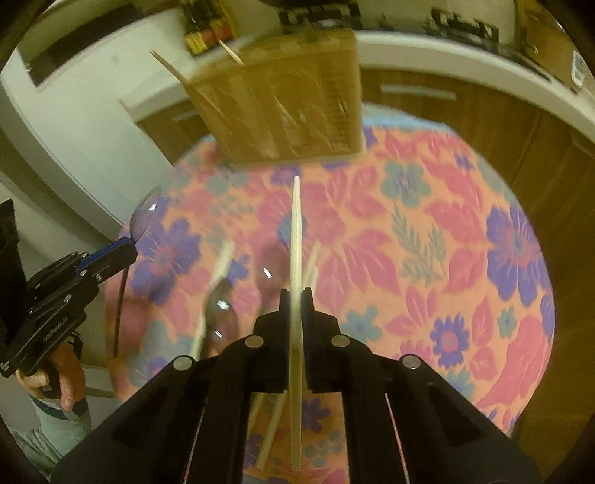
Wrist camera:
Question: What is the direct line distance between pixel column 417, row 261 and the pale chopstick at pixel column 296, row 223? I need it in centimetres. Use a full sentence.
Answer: As the crow flies, pixel column 417, row 261 to the pale chopstick at pixel column 296, row 223 is 12.0 cm.

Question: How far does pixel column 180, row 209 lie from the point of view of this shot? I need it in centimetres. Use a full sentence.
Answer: Along the camera's viewing axis, pixel column 180, row 209 is 29.2 cm out.

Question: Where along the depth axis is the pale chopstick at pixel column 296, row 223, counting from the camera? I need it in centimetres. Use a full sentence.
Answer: Seen from the camera, the pale chopstick at pixel column 296, row 223 lies at a depth of 15.4 cm.

